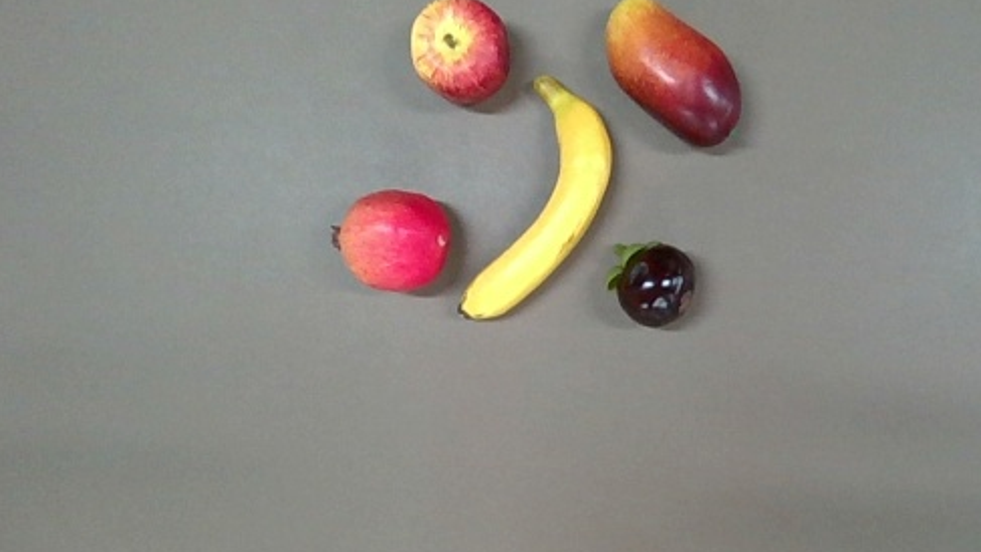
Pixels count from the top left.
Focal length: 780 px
Prompt: Put a dot at the midpoint of the apple near (460, 43) and the oval red-yellow mango near (665, 63): is the oval red-yellow mango near (665, 63) to the dot's left or right?
Response: right

Prompt: To set a sponge in the opposite half of the image from the oval red-yellow mango near (665, 63), should the robot put it in the left or right half?
Response: left

